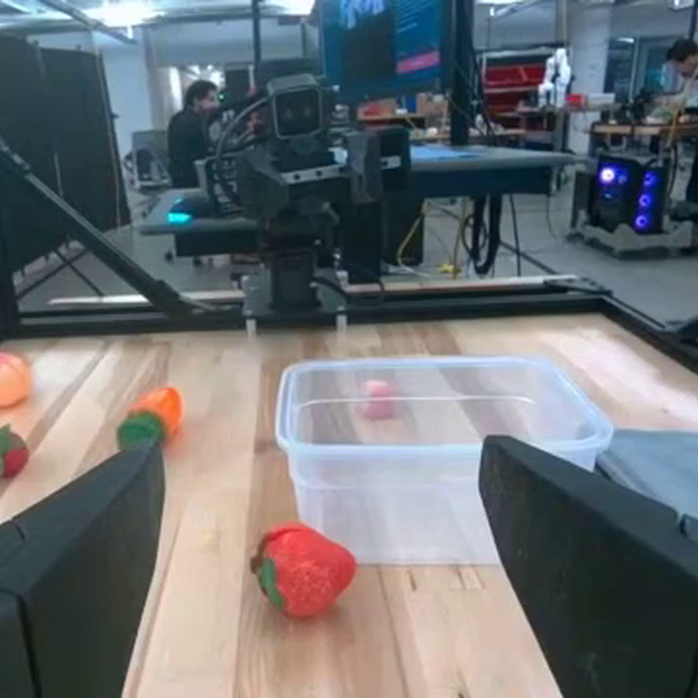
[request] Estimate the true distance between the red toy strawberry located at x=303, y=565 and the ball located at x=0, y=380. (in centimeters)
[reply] Approx. 38.1 cm.
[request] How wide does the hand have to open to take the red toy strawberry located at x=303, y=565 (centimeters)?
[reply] Approx. 4.5 cm.
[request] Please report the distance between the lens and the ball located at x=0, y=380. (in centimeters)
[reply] Approx. 57.7 cm.
